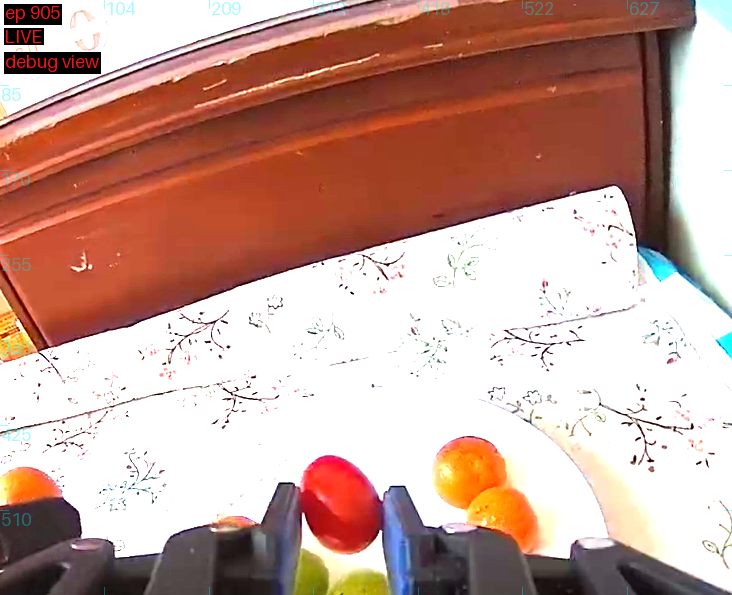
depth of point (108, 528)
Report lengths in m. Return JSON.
{"answer_m": 0.287}
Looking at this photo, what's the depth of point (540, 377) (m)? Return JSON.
{"answer_m": 0.324}
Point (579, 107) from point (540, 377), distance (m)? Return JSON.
{"answer_m": 0.162}
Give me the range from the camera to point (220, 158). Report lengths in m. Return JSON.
{"answer_m": 0.350}
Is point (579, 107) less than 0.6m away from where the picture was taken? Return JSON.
{"answer": true}
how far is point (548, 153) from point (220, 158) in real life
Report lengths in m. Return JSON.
{"answer_m": 0.194}
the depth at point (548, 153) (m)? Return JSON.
{"answer_m": 0.365}
